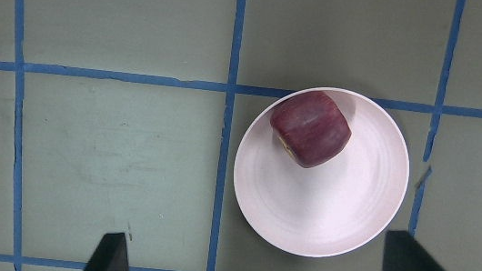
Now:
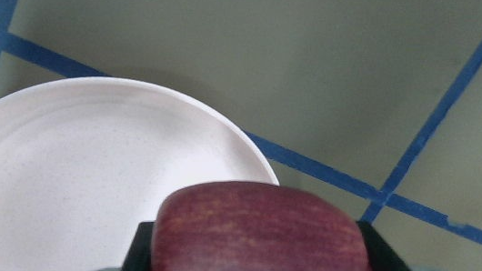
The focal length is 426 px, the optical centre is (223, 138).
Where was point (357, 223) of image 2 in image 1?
on the gripper
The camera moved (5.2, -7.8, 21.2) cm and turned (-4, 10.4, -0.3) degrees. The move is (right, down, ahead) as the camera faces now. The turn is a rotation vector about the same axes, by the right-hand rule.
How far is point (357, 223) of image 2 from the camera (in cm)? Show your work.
Match in image 1: it moves with the camera, so can't triangulate
Depth by eye ≈ 14.5 cm
